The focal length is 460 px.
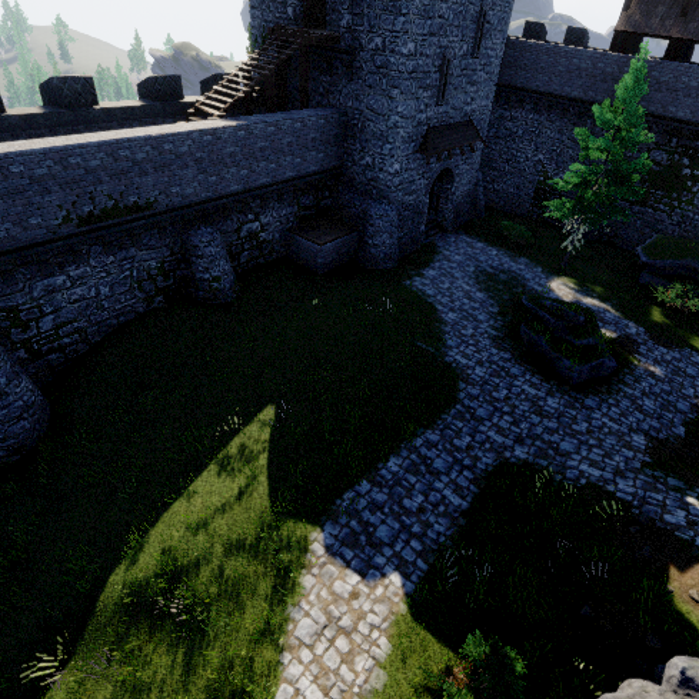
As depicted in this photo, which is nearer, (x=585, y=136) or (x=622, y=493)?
(x=622, y=493)

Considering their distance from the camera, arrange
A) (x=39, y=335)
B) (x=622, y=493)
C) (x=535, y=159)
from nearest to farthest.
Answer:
1. (x=622, y=493)
2. (x=39, y=335)
3. (x=535, y=159)

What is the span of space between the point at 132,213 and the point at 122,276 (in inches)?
100

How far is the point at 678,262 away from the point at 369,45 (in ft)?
61.3

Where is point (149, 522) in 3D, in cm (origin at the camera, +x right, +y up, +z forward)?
(-520, -453, 1287)

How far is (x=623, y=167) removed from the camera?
2006 cm

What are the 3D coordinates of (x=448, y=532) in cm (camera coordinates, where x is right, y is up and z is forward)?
(260, -470, 1186)

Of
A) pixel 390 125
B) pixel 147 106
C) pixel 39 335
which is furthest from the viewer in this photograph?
pixel 390 125

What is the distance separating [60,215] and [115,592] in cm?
1076

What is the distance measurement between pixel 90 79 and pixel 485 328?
1791 centimetres

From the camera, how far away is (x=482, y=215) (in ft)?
99.2

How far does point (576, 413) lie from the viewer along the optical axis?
48.8 feet

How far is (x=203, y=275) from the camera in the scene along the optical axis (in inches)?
754

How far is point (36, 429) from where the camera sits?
1570cm

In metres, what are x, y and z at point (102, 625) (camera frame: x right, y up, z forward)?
(-5.58, -6.28, 11.37)

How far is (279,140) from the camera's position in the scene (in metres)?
19.4

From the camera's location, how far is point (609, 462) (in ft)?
41.7

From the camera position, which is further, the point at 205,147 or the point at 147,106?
the point at 147,106

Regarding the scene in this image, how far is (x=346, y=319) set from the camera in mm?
19281

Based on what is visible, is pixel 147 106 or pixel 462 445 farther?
pixel 147 106

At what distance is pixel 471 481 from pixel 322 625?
5.43 m

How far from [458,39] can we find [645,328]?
16144 mm

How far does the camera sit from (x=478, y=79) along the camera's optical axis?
23443 mm
